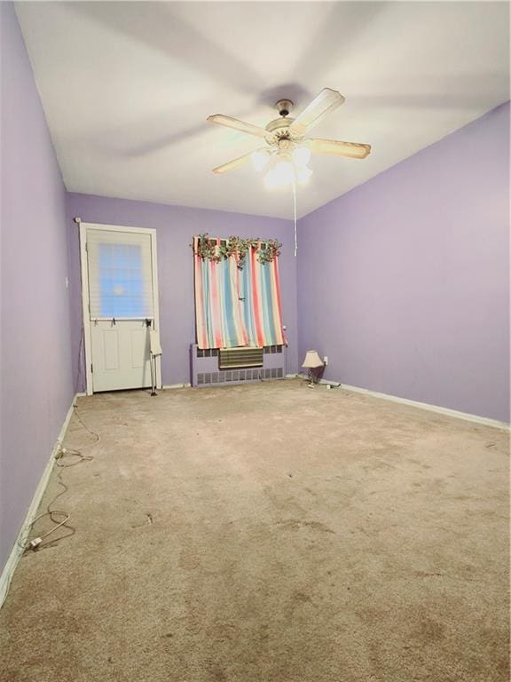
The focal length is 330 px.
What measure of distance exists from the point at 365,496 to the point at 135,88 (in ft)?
10.2

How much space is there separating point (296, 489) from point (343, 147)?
8.12ft

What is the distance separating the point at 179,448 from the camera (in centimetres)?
240

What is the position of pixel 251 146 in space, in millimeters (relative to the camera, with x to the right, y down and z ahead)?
(-39, -1893, 3166)

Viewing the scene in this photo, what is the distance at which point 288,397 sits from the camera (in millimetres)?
4059

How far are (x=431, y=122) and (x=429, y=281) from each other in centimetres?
144

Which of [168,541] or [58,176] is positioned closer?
[168,541]

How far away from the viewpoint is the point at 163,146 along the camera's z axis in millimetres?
3201

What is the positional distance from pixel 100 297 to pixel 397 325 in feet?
12.6

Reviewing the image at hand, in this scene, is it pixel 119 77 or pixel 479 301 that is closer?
pixel 119 77

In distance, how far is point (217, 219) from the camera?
201 inches

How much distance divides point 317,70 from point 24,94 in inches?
73.8

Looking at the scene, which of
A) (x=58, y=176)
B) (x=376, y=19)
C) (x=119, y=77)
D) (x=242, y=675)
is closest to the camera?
(x=242, y=675)

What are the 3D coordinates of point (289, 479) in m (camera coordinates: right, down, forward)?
(0.20, 0.79, 1.87)

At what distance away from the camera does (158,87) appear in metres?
2.41

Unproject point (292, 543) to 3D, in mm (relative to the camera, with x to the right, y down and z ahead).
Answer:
(148, 810, 1307)

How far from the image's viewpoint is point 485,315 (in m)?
2.88

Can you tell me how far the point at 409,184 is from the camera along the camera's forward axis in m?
3.55

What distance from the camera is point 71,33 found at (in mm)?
1963

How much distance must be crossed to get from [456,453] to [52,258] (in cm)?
348

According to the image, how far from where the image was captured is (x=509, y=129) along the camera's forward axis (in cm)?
267

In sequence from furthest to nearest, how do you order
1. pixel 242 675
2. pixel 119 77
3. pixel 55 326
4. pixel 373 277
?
1. pixel 373 277
2. pixel 55 326
3. pixel 119 77
4. pixel 242 675

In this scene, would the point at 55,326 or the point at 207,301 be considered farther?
the point at 207,301
